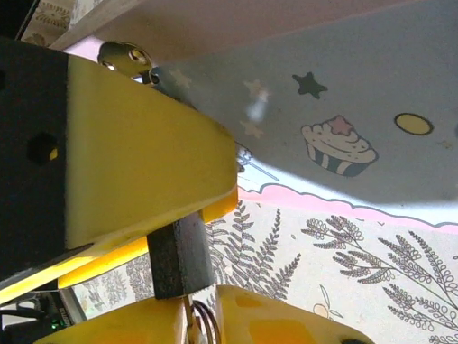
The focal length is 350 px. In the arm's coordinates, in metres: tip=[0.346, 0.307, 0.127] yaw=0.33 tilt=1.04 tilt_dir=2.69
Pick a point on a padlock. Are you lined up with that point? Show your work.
Padlock: pixel (181, 264)
Where the gripper would land if lowered vertically: (197, 302)
Gap right in the image: about 0.010 m, after correcting for the viewing angle (in raw pixels, the point is left of the landing spot)
Gap up in the image: about 0.010 m
Image right, in the arm's axes = (cos(yaw), sin(yaw)) = (cos(0.33), sin(0.33)) = (0.946, 0.324)
Image up, in the arm's axes = (-sin(yaw), cos(yaw)) = (-0.324, 0.946)
Move = gap right * image right + gap up * image up = 0.010 * (0.946, 0.324) + 0.010 * (-0.324, 0.946) = (0.006, 0.013) m
Goal = tip + move = (0.346, 0.307) + (0.006, 0.013) = (0.352, 0.320) m
Distance to move = sqrt(0.006^2 + 0.013^2) = 0.014 m
Lined up (within 0.02 m)? 0.014 < 0.02, so yes
